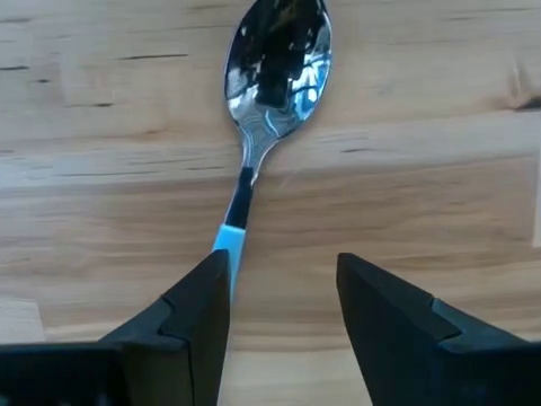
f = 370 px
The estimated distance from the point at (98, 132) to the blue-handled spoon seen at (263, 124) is 2.1 inches.
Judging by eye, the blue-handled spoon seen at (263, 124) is 4.2 inches from the camera.
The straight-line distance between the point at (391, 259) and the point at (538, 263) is 1.9 inches.
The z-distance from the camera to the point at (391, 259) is 4.8 inches.
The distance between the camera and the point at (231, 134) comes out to 4.5 inches.
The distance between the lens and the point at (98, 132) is 4.5 inches.
